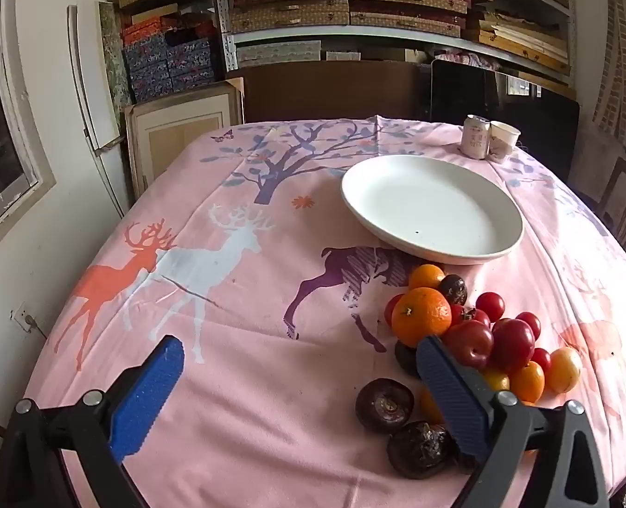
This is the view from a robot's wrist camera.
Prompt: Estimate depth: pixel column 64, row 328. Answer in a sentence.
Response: Measured from the camera, pixel column 64, row 328 is 219 mm away.

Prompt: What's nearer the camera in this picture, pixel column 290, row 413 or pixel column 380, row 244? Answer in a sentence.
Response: Of pixel column 290, row 413 and pixel column 380, row 244, the one in front from the camera's view is pixel column 290, row 413.

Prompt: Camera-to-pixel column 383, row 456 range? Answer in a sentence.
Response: Seen from the camera, pixel column 383, row 456 lies at a depth of 154 mm.

